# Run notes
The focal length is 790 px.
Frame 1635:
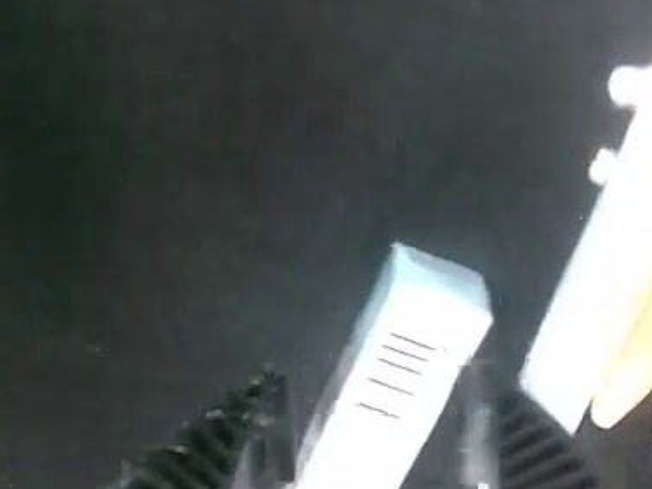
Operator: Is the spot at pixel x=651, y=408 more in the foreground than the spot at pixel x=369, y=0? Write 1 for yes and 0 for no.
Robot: 0
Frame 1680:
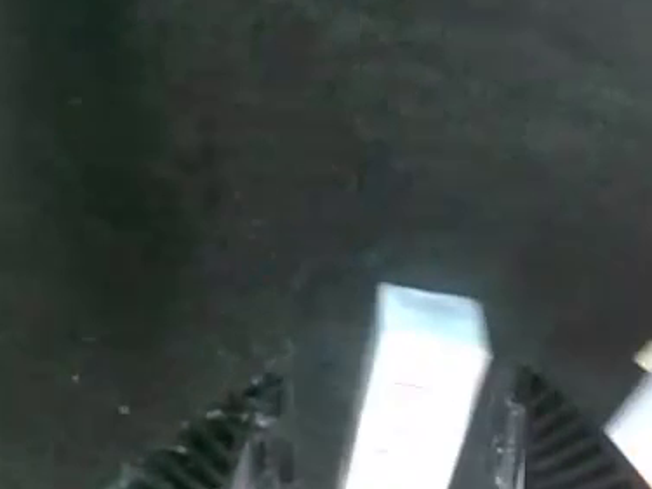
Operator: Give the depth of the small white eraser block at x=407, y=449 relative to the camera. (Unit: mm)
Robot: 133 mm
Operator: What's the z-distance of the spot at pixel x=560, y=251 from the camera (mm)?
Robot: 130 mm
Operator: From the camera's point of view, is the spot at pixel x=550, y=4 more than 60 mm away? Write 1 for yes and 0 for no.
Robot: 1
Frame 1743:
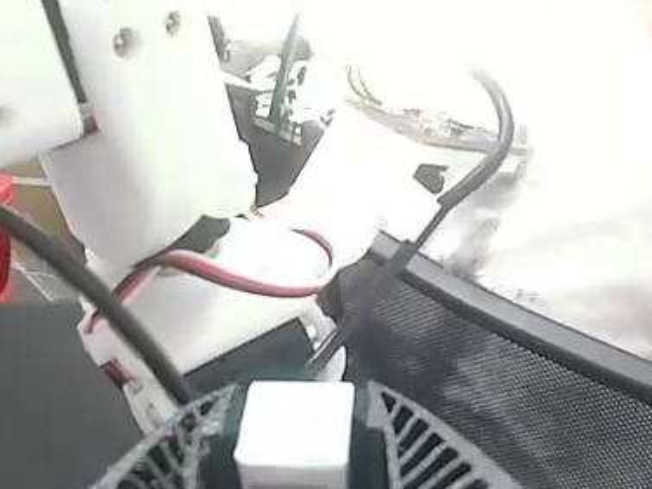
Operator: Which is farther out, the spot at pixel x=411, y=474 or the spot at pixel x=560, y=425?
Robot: the spot at pixel x=560, y=425
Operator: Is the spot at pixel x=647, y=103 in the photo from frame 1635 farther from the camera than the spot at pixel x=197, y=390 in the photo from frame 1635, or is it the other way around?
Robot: the spot at pixel x=197, y=390 in the photo from frame 1635
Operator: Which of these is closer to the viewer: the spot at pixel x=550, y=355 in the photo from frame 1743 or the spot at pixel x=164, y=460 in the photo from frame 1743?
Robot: the spot at pixel x=164, y=460 in the photo from frame 1743
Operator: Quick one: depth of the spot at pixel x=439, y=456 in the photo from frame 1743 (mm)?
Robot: 110 mm
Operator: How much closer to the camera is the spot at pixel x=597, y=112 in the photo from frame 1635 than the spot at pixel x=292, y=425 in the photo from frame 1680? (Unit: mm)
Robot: 28 mm
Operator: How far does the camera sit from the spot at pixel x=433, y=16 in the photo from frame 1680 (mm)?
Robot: 116 mm
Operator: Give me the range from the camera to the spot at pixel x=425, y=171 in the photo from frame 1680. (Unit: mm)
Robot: 126 mm
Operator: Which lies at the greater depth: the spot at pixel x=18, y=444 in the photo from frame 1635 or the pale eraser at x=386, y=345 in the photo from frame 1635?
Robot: the spot at pixel x=18, y=444 in the photo from frame 1635
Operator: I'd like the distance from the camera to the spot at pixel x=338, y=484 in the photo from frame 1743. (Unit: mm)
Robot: 120 mm
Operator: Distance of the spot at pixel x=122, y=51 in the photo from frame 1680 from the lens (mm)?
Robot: 122 mm
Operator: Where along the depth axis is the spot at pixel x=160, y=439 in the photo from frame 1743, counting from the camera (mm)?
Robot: 118 mm
